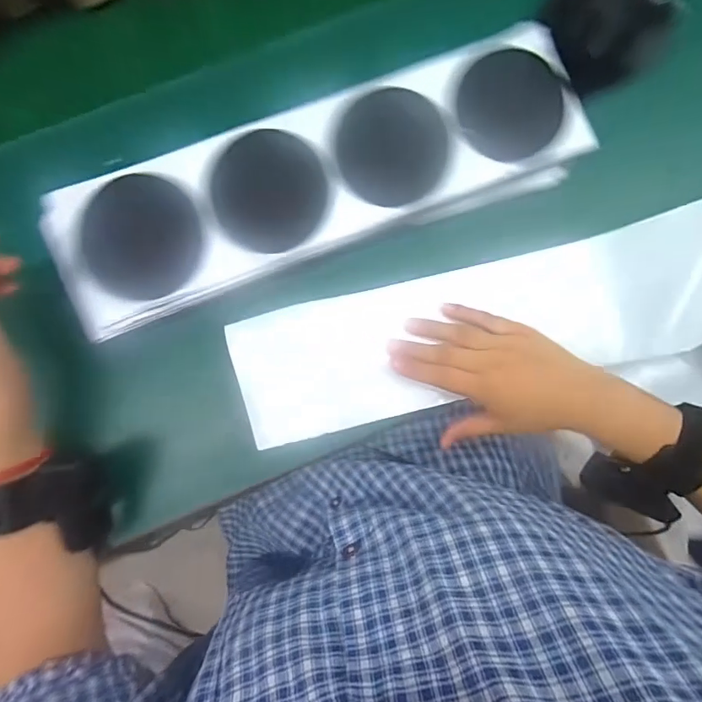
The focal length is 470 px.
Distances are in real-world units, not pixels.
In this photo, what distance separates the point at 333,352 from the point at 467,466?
17.2 centimetres

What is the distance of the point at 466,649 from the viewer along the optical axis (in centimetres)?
22.6

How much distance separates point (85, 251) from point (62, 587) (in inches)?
9.66

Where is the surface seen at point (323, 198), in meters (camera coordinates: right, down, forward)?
(-0.021, -0.118, 0.363)

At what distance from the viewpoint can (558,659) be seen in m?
0.217

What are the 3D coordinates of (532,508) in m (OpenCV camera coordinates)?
(0.125, 0.108, 0.324)

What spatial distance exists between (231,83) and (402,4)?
21.0 centimetres

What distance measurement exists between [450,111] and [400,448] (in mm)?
308

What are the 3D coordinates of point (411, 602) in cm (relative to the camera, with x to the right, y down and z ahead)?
(3.4, 14.0, 26.2)

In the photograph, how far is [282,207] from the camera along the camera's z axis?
36.3 cm

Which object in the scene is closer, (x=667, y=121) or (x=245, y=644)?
(x=245, y=644)

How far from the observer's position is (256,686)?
250 mm

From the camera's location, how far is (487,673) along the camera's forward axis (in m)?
0.214

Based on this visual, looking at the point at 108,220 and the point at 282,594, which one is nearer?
the point at 282,594

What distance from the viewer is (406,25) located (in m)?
0.537

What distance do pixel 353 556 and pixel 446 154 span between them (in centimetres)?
30.5

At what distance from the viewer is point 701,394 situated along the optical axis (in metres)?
0.665

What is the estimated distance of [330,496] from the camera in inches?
17.26

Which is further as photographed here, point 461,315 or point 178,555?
point 178,555

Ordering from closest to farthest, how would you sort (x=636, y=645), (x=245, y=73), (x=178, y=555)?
(x=636, y=645), (x=245, y=73), (x=178, y=555)

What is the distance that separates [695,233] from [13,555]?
21.08 inches

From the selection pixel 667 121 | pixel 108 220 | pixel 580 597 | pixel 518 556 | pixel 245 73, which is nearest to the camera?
pixel 580 597

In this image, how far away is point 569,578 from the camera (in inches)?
9.79
